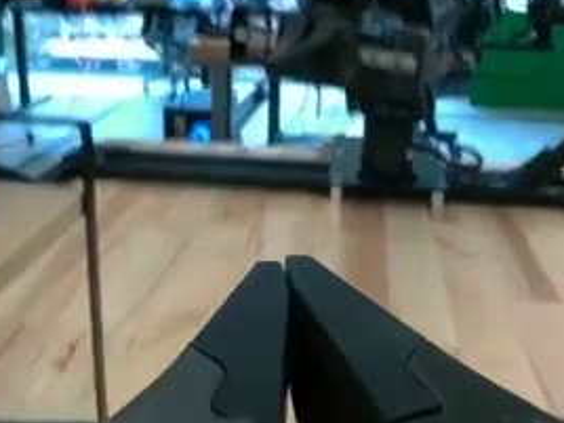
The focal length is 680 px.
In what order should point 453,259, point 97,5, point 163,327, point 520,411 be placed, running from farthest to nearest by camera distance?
point 97,5 → point 453,259 → point 163,327 → point 520,411

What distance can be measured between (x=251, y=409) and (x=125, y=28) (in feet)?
14.229

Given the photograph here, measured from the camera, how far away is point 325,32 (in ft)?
1.826

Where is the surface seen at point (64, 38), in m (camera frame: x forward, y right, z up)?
(4.193, -1.397, 1.104)

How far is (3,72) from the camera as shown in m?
4.205

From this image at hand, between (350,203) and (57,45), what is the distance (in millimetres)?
3929

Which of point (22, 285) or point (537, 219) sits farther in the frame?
point (537, 219)

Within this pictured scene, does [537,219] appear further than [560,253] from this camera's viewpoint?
Yes

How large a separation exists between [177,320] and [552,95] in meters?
4.697

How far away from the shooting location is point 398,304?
1.766 ft

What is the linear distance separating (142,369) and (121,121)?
11.240 feet

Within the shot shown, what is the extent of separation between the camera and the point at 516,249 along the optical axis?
0.651 m

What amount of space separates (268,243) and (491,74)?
173.88 inches

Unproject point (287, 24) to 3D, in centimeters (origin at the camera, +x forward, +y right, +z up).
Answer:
(57.3, 0.3, 15.9)

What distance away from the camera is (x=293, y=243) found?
64.5 cm

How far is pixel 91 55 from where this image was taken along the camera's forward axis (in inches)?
165.86

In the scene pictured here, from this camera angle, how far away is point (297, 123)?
3232 mm

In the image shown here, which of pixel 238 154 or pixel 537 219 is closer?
pixel 537 219

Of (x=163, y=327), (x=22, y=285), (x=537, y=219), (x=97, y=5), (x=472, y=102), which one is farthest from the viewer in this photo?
(x=472, y=102)

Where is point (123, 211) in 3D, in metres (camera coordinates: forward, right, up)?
(0.697, -0.166, 0.000)

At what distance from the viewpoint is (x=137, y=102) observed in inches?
159.69

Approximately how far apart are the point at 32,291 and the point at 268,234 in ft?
0.749

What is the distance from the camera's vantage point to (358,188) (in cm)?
75.5
